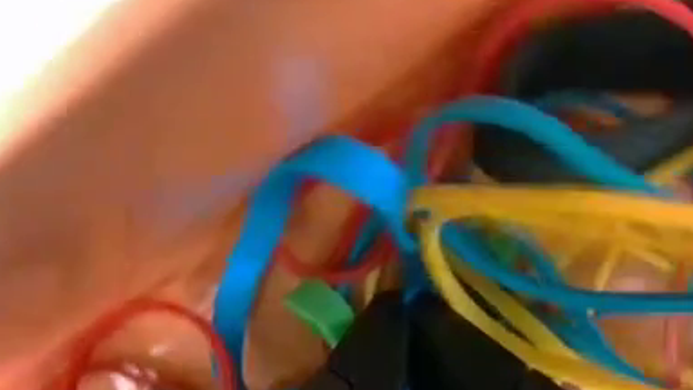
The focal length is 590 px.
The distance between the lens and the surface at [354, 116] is 0.115 meters.
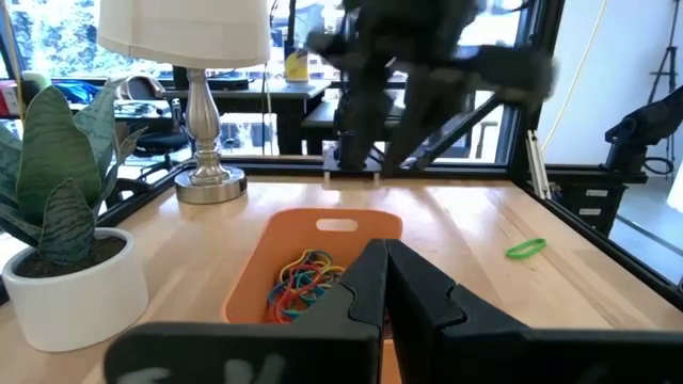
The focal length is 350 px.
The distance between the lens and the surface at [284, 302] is 0.323 meters.
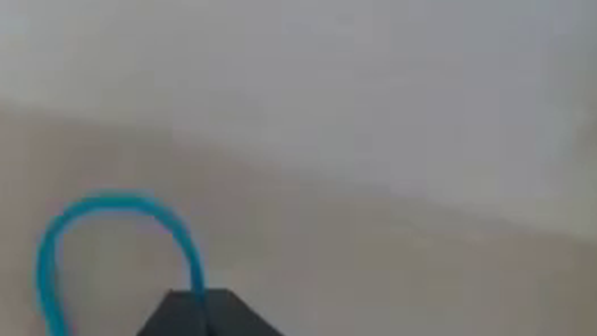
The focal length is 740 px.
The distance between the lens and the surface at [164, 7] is 0.113 meters.
